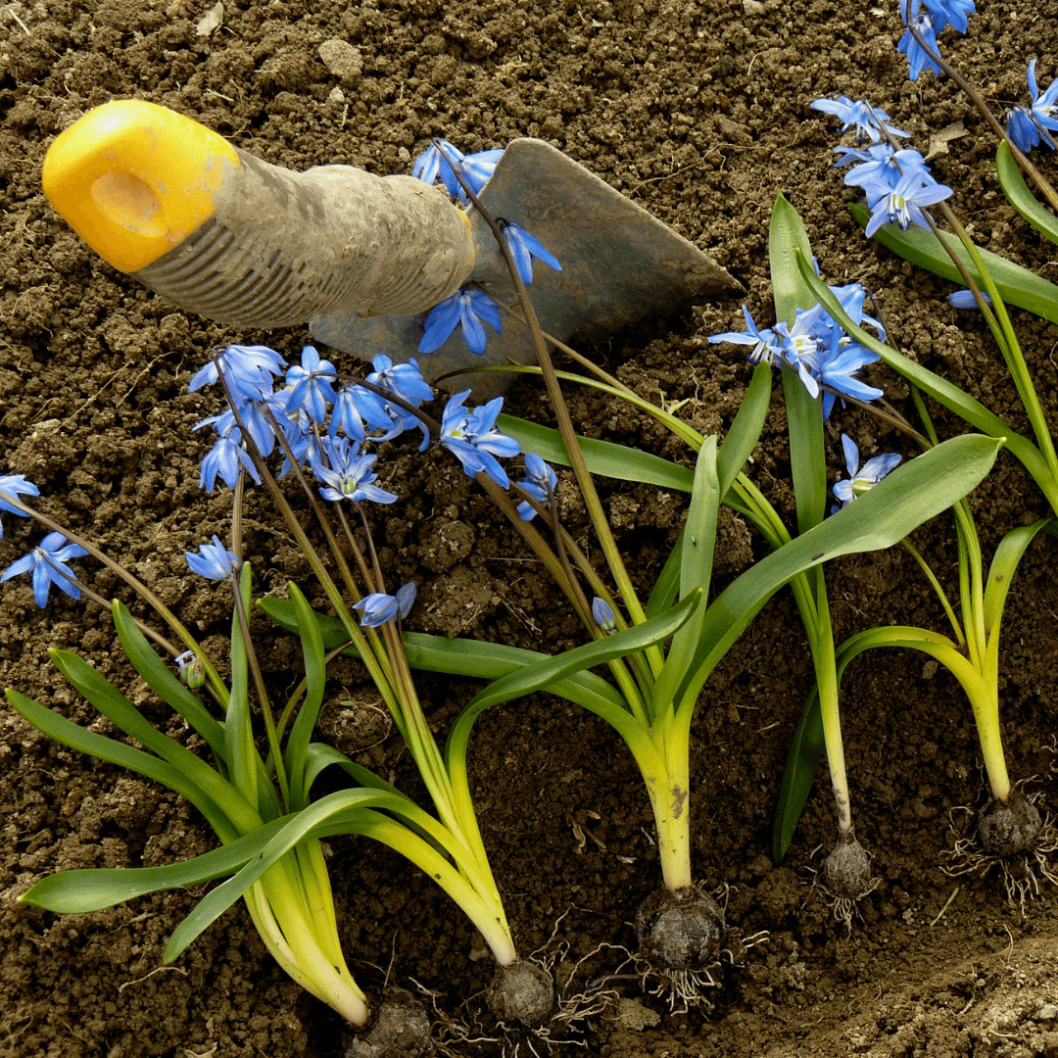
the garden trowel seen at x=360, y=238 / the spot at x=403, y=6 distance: 21.0cm
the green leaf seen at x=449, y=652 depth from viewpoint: 44.8cm
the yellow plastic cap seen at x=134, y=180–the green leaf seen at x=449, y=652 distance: 18.0cm
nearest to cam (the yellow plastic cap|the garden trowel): the yellow plastic cap
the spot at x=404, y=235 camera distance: 40.9cm
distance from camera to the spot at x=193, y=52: 55.2cm
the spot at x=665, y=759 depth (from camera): 44.7cm
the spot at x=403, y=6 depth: 55.9cm
